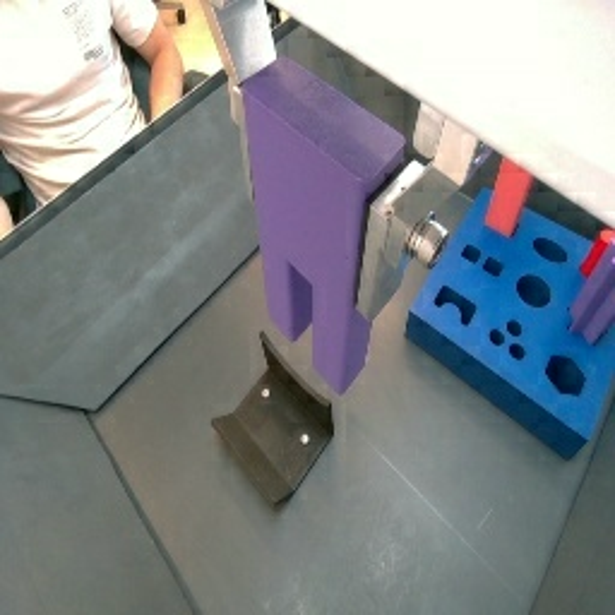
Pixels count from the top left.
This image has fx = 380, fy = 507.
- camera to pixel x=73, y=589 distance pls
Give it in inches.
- 14.7 inches.
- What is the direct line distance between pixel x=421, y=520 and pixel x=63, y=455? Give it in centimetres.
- 45.0 centimetres.
